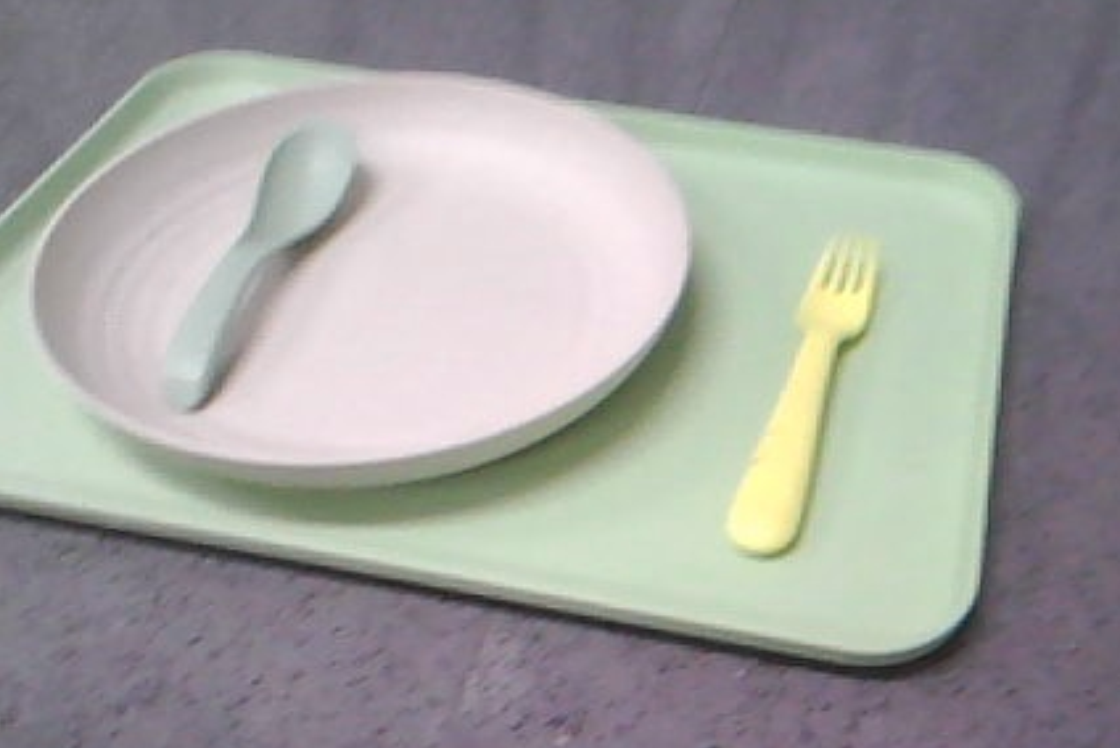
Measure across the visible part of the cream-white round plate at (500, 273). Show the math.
Real span ~ 21.8 cm
Edge pixels: (44, 341), (686, 225)
Apparent span = sqrt((686 - 44)**2 + (341 - 225)**2) = 652 px
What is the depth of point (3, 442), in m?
0.421
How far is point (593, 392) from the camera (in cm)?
41.1
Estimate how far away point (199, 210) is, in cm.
49.9
